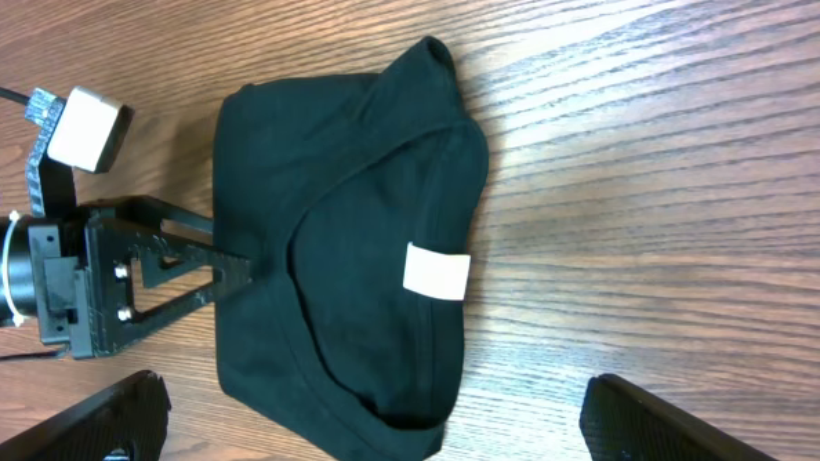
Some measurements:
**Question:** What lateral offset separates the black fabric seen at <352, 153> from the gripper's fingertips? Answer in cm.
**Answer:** Left: 1.4 cm

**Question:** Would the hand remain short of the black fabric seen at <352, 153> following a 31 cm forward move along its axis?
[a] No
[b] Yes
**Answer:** [a] No

